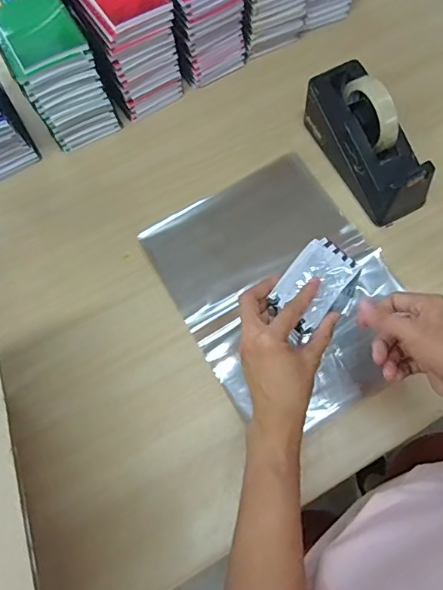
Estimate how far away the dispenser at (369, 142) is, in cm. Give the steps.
Endpoints: (321, 73), (414, 212)
Actual size: about 21.5 cm
Size in the image = sqrt((414 - 321)^2 + (212 - 73)^2) = 167 px
Focal length: about 470 px
Depth = focal length * actual size / size in the image = 470 * 21.5 / 167 = 60.5 cm
